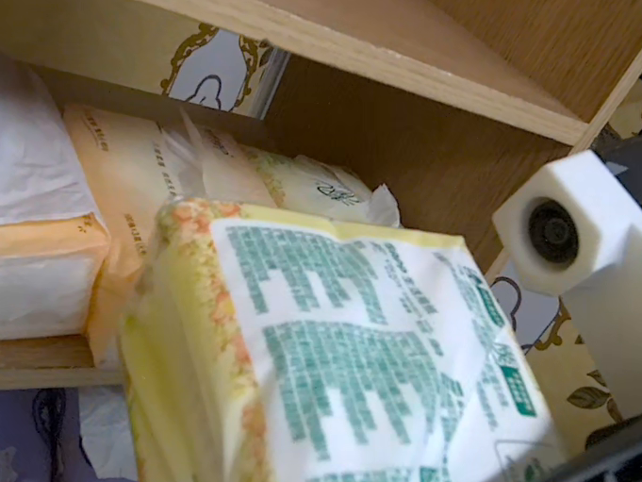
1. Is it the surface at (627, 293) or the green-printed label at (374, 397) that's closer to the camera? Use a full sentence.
Checking the surface at (627, 293) against the green-printed label at (374, 397), the one with less depth is the green-printed label at (374, 397).
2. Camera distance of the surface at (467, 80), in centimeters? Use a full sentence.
Seen from the camera, the surface at (467, 80) lies at a depth of 25.3cm.
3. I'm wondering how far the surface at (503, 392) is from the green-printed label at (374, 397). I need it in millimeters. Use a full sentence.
The green-printed label at (374, 397) and the surface at (503, 392) sit about 37mm from each other.
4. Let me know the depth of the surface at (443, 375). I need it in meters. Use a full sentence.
The estimated depth of the surface at (443, 375) from the camera is 0.129m.
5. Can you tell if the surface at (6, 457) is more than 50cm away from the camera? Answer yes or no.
no
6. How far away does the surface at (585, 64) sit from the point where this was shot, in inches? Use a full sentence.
From the viewpoint of this photo, the surface at (585, 64) is 12.3in away.
